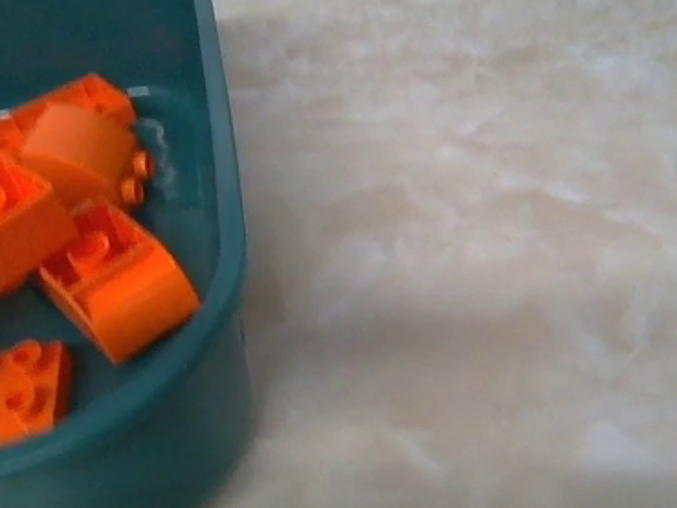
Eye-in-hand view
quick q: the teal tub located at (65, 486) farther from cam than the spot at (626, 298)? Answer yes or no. no
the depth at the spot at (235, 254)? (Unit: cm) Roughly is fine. 15 cm
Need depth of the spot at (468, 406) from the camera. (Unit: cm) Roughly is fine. 20 cm
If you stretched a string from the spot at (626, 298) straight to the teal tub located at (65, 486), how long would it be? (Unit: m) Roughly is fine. 0.17 m
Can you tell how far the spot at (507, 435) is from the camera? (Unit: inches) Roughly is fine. 7 in
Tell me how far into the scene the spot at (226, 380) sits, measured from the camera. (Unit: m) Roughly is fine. 0.16 m
